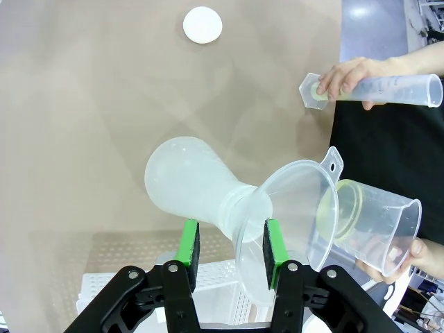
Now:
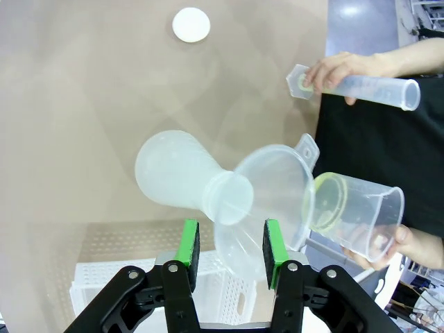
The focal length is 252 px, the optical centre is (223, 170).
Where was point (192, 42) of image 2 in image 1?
[203, 43]
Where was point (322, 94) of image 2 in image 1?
[337, 101]
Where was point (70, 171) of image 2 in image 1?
[76, 179]
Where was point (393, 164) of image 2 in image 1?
[408, 171]
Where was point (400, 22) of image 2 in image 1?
[409, 23]
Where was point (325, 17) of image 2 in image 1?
[338, 19]
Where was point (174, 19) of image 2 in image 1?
[185, 18]
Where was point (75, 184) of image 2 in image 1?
[81, 193]
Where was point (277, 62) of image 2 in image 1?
[290, 66]
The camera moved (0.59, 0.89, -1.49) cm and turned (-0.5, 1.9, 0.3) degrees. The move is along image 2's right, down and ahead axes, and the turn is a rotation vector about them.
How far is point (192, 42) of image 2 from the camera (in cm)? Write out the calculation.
In image 1: (203, 43)
Lens distortion: too large to triangulate
Depth by eye ≈ 33.3 cm
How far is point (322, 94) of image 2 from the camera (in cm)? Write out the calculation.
In image 1: (337, 101)
Lens distortion: too large to triangulate
Depth by eye ≈ 49.6 cm
